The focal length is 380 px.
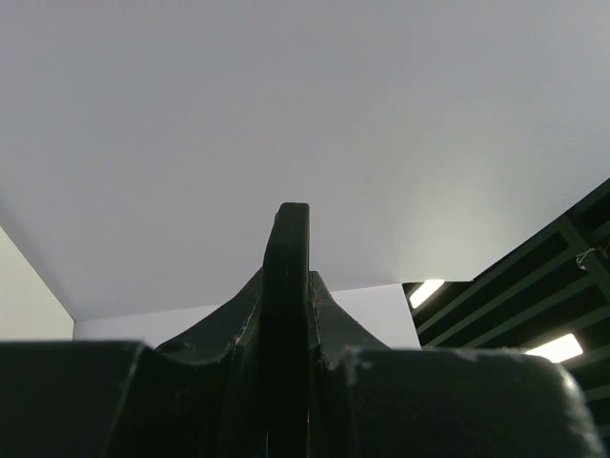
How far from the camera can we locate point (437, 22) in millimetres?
463

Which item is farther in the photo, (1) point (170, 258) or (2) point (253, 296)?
(1) point (170, 258)

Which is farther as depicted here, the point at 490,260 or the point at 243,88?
the point at 490,260

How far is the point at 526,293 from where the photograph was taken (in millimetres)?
2091

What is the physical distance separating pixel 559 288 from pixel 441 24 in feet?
6.23

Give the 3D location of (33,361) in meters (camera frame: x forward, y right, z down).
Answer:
(0.033, -0.024, 0.011)

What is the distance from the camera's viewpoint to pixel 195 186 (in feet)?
2.06

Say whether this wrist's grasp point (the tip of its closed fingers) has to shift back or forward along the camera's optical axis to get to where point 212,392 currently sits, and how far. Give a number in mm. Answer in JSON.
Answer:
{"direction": "back", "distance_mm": 99}

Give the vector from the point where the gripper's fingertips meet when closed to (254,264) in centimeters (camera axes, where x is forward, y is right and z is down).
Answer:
(74.1, -11.1, 5.7)

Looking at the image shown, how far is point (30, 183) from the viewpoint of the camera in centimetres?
55.2

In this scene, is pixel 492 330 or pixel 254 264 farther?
pixel 492 330

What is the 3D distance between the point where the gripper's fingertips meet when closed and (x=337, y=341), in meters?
0.07

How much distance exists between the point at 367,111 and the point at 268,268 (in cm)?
50.5

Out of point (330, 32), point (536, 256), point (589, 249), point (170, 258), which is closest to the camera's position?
point (330, 32)

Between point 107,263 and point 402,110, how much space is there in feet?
2.09

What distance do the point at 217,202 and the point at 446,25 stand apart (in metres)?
0.45

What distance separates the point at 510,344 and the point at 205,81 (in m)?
2.41

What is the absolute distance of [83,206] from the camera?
0.61 m

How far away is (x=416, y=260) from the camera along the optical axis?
3.469 feet

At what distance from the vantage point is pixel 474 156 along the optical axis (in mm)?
707

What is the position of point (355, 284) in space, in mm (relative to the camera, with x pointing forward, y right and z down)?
(1119, 158, 153)

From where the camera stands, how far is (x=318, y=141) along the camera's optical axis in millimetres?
598

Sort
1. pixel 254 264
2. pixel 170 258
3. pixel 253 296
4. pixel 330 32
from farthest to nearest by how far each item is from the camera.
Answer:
pixel 254 264 → pixel 170 258 → pixel 330 32 → pixel 253 296

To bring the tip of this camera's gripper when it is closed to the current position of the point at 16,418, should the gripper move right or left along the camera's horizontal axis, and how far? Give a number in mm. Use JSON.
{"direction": "left", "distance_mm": 18}

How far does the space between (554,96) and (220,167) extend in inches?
22.06

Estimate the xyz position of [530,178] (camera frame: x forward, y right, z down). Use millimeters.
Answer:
(814, 499, -119)

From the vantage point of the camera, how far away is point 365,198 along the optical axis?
29.83 inches
